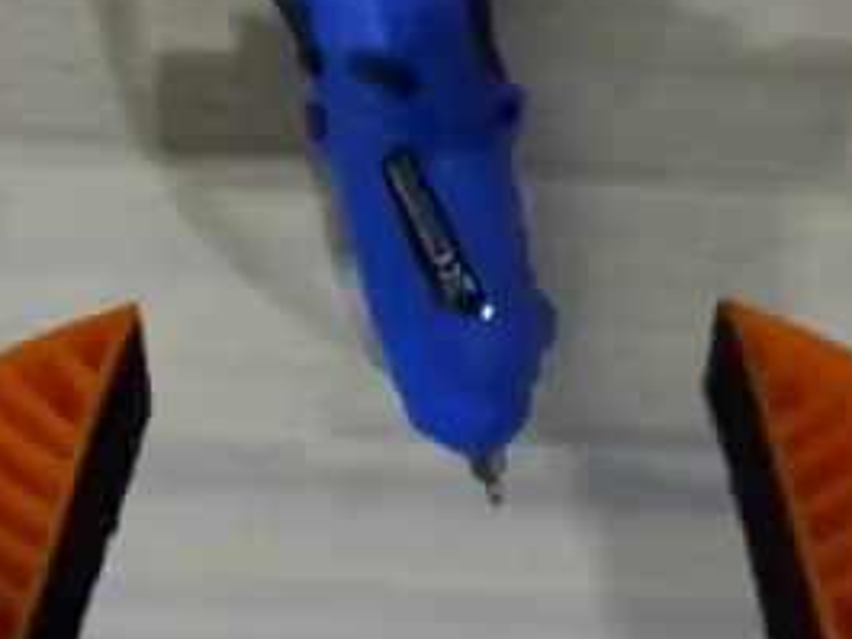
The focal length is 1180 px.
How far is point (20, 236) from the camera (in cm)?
33.8
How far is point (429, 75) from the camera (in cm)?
28.4
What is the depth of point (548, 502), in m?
0.384
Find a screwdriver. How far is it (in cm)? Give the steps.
Position in the image: (390, 146)
Opposite edges: (309, 121), (506, 77)
Apparent size = √((506 - 309)² + (121 - 77)²) = 202 px
Physical size ≈ 5.1 cm
Depth = focal length × physical size / apparent size = 1180 × 5.1 / 202 = 29.8 cm
